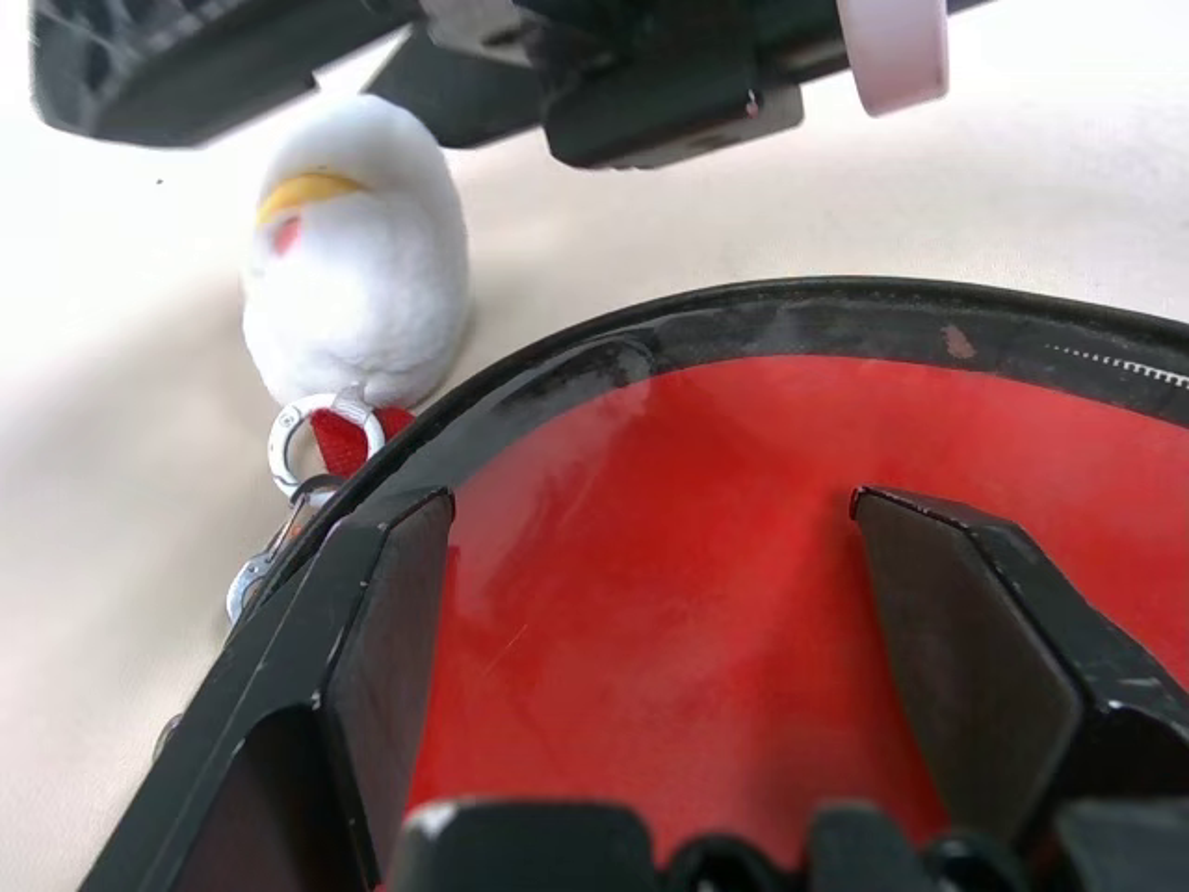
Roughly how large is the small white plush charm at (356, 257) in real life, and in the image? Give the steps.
Physical size ≈ 5.7 cm
Edges: (356, 95), (356, 385)
Size in the image = 385 − 95 = 290 px
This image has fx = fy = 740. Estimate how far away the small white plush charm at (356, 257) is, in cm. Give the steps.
Distance from the camera = focal length × physical size / size in the image = 740 × 5.7 / 290 = 14.5 cm
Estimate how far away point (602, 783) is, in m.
0.09
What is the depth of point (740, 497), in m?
0.12
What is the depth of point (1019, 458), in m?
0.11
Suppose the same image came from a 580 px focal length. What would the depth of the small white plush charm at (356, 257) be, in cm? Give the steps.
Distance from the camera = focal length × physical size / size in the image = 580 × 5.7 / 290 = 11.4 cm
